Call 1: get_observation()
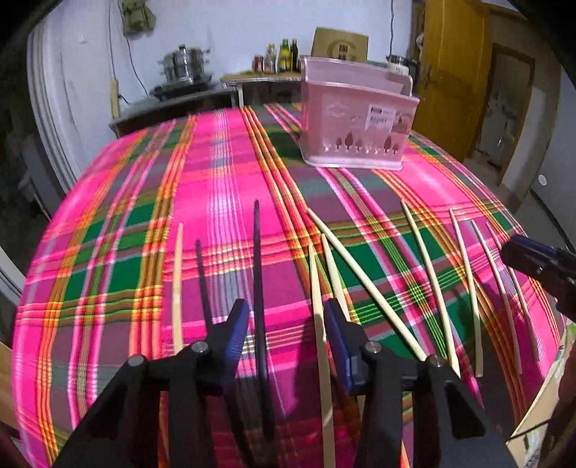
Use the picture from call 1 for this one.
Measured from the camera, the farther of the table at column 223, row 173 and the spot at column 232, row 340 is the table at column 223, row 173.
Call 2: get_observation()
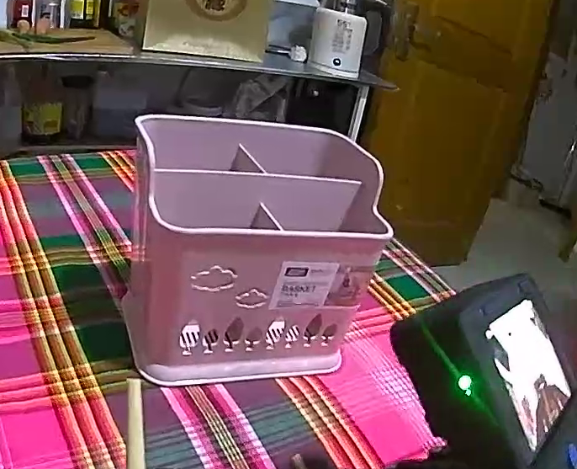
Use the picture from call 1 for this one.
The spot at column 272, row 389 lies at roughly 4.3 in from the camera.
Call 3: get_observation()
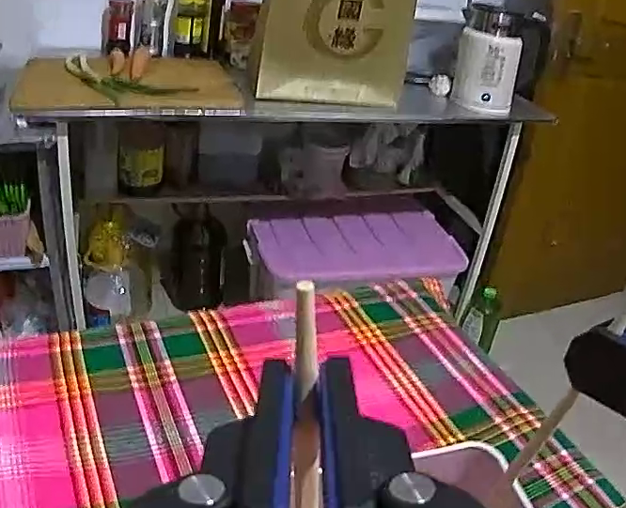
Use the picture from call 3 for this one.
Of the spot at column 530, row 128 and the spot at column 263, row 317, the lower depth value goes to the spot at column 263, row 317.
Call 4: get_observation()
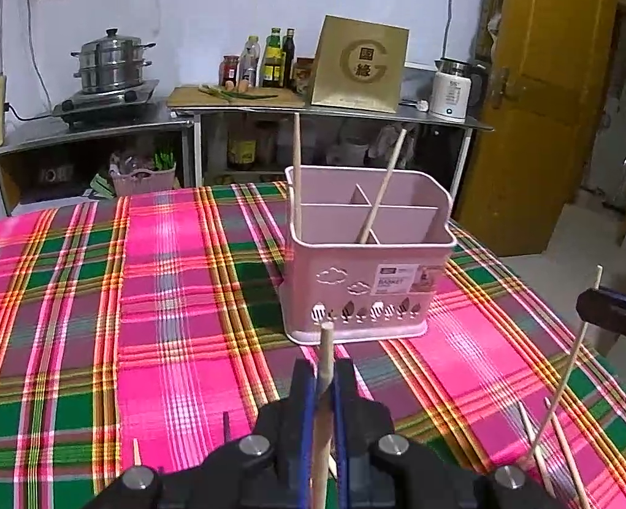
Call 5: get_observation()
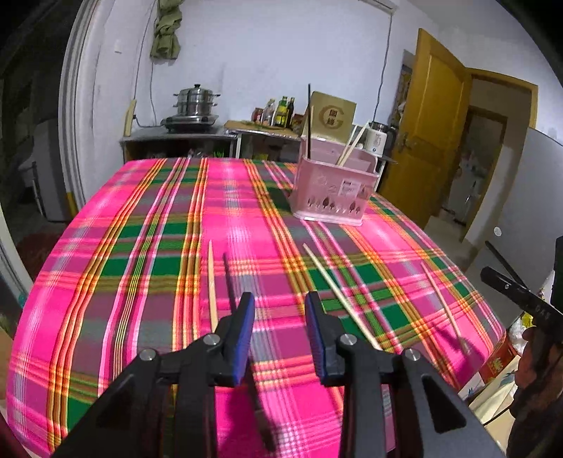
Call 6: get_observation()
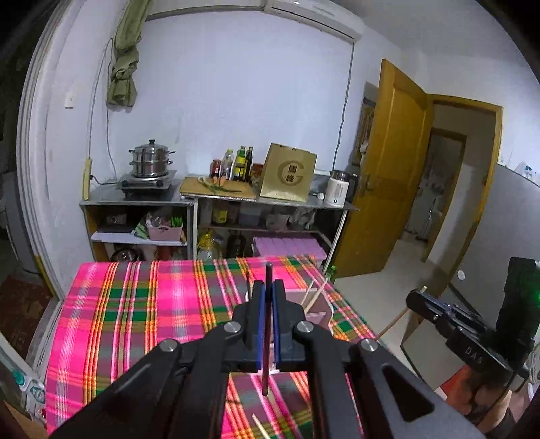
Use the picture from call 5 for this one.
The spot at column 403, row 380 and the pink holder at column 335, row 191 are 13.9 in apart.
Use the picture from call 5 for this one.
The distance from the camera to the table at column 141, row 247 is 10.1 in.
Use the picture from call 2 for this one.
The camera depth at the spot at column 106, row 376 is 11.5 in.
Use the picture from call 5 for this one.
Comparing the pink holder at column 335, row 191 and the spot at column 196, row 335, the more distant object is the pink holder at column 335, row 191.
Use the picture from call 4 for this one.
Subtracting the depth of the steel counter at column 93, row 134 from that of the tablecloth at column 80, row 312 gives -24.5 in.
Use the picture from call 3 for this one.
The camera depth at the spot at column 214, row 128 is 55.0 in.
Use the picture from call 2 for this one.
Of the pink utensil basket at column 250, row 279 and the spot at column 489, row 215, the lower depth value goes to the pink utensil basket at column 250, row 279.
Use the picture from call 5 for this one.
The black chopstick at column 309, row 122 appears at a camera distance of 13.0 in.
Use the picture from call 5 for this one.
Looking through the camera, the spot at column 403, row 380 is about 2.1 in away.
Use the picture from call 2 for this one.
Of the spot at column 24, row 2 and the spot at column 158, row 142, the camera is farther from the spot at column 24, row 2.
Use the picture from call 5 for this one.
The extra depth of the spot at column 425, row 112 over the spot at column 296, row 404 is 40.8 in.
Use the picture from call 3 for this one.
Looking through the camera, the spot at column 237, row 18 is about 52.6 in away.
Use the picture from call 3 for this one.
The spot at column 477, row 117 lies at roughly 47.4 in from the camera.
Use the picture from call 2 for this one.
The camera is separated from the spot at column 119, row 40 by 46.7 in.
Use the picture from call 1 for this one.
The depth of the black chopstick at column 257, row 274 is 6.4 in.
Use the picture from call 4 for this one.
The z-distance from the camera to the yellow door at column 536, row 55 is 49.9 in.
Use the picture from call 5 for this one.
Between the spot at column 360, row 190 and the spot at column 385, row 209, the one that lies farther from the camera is the spot at column 385, row 209.
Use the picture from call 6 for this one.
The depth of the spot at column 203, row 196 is 42.3 in.
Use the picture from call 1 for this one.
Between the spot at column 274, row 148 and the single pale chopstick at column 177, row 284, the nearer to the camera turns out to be the single pale chopstick at column 177, row 284.
